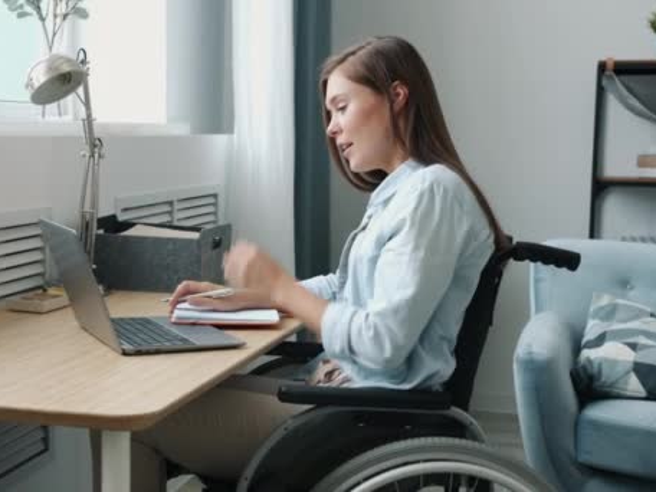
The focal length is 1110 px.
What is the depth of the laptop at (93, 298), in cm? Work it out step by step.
Edge pixels: (40, 221), (236, 348)
Actual size parallel to the image plane ≈ 38.5 cm
Size in the image = sqrt((236 - 40)^2 + (348 - 221)^2) = 234 px
Depth = focal length * actual size / size in the image = 1110 * 38.5 / 234 = 182.6 cm
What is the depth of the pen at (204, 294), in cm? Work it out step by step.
Edge pixels: (182, 300), (232, 289)
Actual size parallel to the image plane ≈ 9.5 cm
Size in the image = sqrt((232 - 182)^2 + (300 - 289)^2) = 51 px
Depth = focal length * actual size / size in the image = 1110 * 9.5 / 51 = 206.8 cm
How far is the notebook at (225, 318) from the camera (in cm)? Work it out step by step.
Edge pixels: (172, 312), (281, 318)
Actual size parallel to the image plane ≈ 19.4 cm
Size in the image = sqrt((281 - 172)^2 + (318 - 312)^2) = 109 px
Depth = focal length * actual size / size in the image = 1110 * 19.4 / 109 = 197.6 cm
